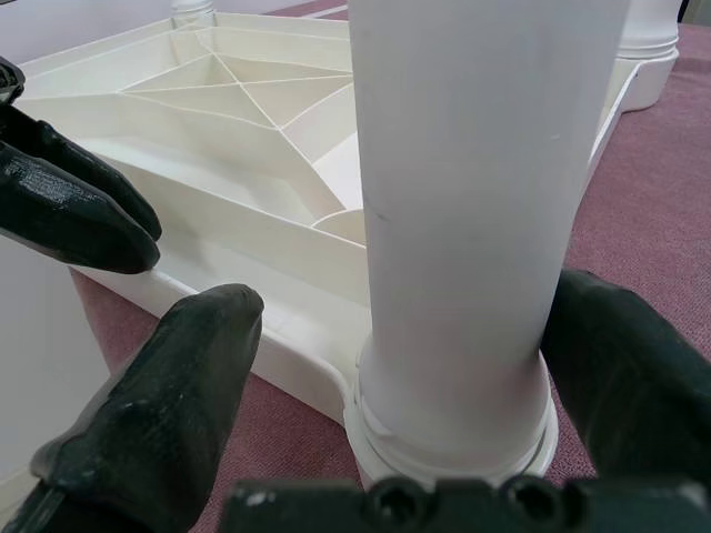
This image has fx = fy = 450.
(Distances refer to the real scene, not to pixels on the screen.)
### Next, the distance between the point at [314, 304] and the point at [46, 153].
11.6 cm

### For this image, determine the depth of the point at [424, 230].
6.9 cm

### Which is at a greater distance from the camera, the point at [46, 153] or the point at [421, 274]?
the point at [46, 153]

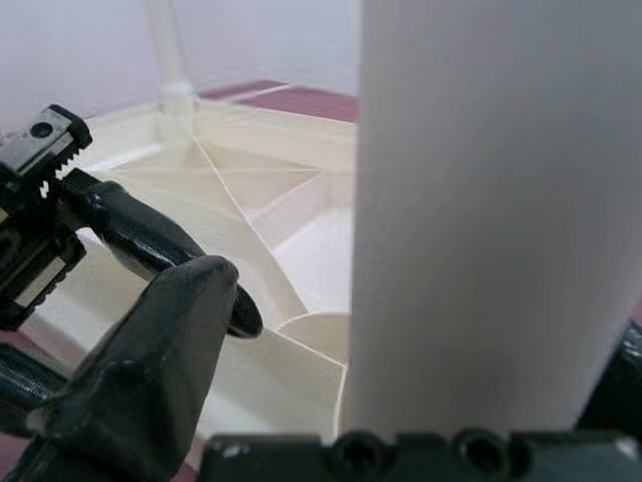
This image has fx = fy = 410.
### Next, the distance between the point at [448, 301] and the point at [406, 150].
2.8 cm

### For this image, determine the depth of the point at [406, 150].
7.1 cm

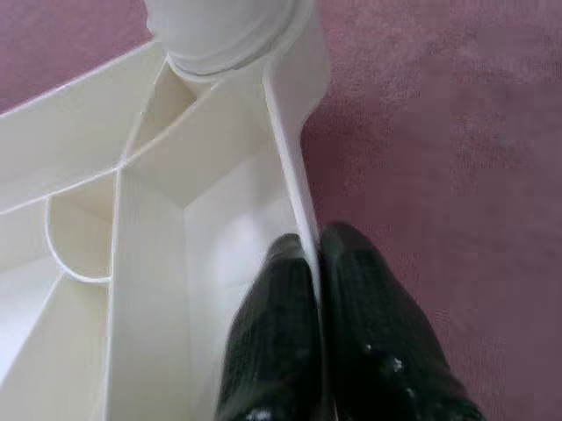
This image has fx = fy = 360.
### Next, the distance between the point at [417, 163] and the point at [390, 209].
2.2 cm

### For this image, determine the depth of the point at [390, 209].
13.8 cm

